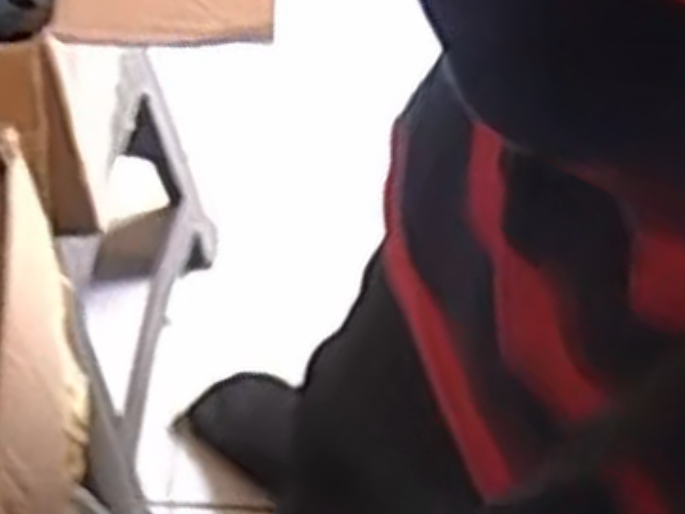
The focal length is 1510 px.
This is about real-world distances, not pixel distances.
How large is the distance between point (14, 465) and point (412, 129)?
21.0 cm

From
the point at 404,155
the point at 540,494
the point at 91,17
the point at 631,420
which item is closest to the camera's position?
the point at 631,420

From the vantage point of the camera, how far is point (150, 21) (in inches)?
28.78

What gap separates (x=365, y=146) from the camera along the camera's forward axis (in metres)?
1.451

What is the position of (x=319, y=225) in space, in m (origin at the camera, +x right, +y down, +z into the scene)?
(-0.022, -0.030, 1.435)

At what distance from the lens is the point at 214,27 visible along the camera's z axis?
73.9 cm

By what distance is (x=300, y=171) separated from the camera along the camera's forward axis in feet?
4.712

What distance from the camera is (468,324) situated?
55.2 cm

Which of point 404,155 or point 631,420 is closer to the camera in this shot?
point 631,420

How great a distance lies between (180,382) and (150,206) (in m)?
0.170

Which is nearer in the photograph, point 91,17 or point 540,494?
point 540,494

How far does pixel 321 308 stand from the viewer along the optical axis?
1416mm

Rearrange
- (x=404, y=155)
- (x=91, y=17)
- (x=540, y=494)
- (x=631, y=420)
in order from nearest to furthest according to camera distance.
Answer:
(x=631, y=420) < (x=540, y=494) < (x=404, y=155) < (x=91, y=17)

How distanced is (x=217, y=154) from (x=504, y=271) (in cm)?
92.3

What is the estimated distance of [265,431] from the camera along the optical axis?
1376mm

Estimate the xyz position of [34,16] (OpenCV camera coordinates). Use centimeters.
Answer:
(-15.2, -11.9, 73.3)

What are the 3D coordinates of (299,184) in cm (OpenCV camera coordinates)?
(-4.2, -6.9, 143.5)

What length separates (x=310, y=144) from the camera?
1441 mm

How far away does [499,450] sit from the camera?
53.9cm

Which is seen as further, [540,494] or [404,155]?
[404,155]

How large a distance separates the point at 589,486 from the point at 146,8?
0.367m

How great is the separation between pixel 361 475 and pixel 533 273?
0.441 m

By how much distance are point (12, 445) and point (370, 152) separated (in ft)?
2.908
